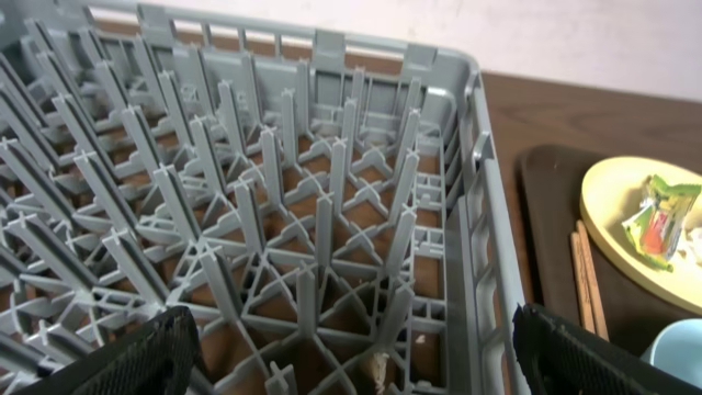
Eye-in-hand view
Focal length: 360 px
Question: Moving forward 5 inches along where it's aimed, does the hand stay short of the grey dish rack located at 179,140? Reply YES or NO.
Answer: YES

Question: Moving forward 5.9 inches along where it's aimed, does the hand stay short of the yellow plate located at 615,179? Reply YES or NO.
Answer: YES

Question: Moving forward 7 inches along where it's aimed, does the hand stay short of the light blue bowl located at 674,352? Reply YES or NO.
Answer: NO

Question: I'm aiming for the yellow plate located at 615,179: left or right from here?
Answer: right

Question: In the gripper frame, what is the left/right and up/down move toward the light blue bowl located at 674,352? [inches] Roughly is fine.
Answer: right by 9 inches; down by 5 inches

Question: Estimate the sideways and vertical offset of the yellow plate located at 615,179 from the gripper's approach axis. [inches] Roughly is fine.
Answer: right by 11 inches; down by 3 inches

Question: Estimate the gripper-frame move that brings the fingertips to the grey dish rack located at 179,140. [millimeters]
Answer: left by 176 millimeters; down by 34 millimeters; forward by 276 millimeters

